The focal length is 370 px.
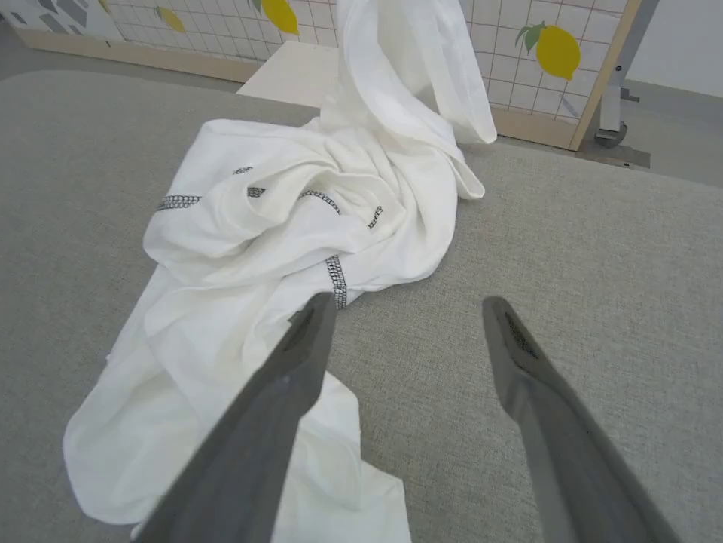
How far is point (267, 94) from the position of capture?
0.763 metres

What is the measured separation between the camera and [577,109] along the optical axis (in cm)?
68.6

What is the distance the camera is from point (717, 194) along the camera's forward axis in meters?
0.268

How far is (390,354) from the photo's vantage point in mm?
223

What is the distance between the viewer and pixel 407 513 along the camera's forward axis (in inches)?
7.17

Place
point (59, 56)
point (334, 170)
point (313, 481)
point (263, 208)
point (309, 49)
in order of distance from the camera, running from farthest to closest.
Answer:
point (59, 56), point (309, 49), point (334, 170), point (263, 208), point (313, 481)

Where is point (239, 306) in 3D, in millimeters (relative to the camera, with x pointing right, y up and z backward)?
(-69, -20, -219)

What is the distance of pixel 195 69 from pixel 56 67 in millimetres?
541

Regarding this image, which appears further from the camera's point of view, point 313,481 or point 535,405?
point 313,481

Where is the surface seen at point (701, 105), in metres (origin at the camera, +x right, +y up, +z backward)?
(0.742, 0.365, -0.726)

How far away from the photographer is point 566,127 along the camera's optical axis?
2.382 feet

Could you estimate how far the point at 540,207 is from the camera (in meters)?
0.269

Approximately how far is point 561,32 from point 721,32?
34.0 centimetres

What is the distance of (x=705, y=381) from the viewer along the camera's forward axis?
7.54 inches

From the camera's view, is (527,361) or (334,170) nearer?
(527,361)

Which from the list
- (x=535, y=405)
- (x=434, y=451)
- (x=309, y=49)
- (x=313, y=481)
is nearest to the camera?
(x=535, y=405)

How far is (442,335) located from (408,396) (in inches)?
1.63

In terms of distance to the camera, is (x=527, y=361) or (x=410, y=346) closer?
(x=527, y=361)

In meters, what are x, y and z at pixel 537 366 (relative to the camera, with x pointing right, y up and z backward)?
(0.040, -0.021, -0.080)

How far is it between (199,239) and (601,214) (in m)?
0.274

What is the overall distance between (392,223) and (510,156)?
140mm

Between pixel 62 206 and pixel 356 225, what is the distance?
26.9 cm

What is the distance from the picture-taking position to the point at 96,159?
1.181 ft
